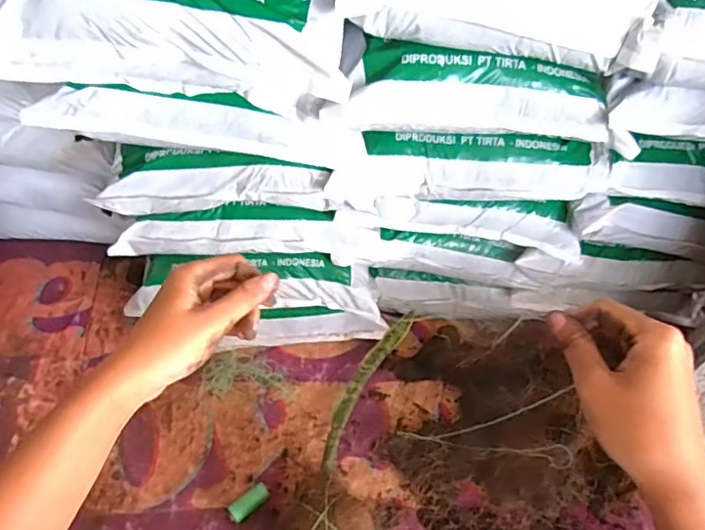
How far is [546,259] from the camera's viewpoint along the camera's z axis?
77.5cm

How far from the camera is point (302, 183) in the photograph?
66.5 centimetres

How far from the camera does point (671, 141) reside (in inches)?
26.96

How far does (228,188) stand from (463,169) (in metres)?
0.279

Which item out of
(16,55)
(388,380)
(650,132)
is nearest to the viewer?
(16,55)

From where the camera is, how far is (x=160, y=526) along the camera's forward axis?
699 mm

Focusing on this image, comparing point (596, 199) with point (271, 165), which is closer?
point (271, 165)

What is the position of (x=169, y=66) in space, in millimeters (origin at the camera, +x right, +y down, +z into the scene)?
(-185, -200, 564)

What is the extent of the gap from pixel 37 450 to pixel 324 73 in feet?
1.290

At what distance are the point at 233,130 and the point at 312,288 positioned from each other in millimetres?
249

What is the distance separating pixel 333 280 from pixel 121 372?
1.450 ft

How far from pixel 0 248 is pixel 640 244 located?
0.991 meters

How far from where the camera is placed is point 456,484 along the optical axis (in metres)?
0.745

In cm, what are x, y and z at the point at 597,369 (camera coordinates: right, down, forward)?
(13.7, 5.8, 31.3)

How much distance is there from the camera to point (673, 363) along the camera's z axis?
0.300 metres

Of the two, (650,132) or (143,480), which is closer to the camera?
(650,132)

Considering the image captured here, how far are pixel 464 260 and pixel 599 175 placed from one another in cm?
20.8

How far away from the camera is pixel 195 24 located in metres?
0.507

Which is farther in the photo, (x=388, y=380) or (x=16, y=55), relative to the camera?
(x=388, y=380)

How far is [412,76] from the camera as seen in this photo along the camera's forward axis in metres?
0.574

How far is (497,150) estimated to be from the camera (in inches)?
25.58

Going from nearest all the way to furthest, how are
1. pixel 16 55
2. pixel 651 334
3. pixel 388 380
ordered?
1. pixel 651 334
2. pixel 16 55
3. pixel 388 380

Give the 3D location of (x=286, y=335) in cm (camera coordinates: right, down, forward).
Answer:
(-9.9, 10.6, 83.6)
